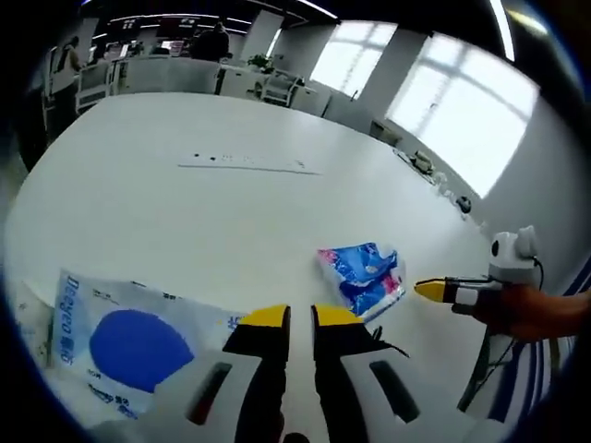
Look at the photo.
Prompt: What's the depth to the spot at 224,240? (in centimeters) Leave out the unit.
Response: 21.9

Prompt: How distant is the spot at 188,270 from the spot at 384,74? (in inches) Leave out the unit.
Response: 127.3

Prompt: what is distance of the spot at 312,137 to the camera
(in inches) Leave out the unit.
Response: 24.8

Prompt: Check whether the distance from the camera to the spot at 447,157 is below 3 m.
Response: yep

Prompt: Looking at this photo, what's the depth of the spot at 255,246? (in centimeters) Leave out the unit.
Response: 23.1

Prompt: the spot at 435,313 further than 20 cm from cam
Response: yep

